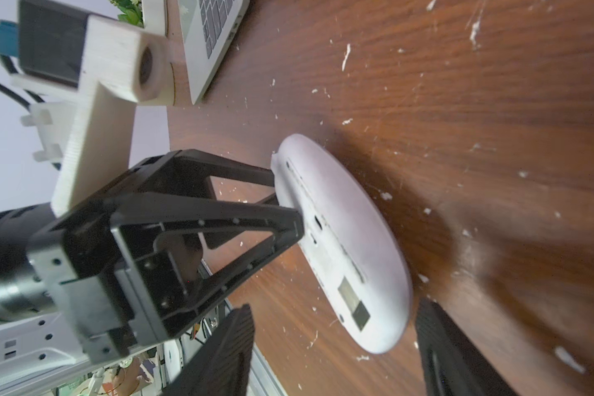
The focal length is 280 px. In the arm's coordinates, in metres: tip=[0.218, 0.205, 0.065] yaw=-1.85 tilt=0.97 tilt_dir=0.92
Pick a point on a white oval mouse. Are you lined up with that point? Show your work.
White oval mouse: at (350, 247)
Going straight down, the gripper lands at: (374, 296)
Offset right in the image ~ -0.015 m
Offset up in the image ~ 0.012 m
Image right, in the arm's axes = (cos(yaw), sin(yaw)) = (cos(-1.85), sin(-1.85)) = (-0.276, -0.961)
Image up, in the arm's axes = (-sin(yaw), cos(yaw)) = (0.961, -0.276)
Move = offset right * image right + offset up * image up = -0.015 * (-0.276, -0.961) + 0.012 * (0.961, -0.276) = (0.016, 0.011) m
Target = tip + move = (0.218, 0.205) + (0.016, 0.011) = (0.234, 0.216) m
Distance to move = sqrt(0.016**2 + 0.011**2) = 0.019 m
Lined up (within 0.02 m)? 0.019 < 0.02, so yes
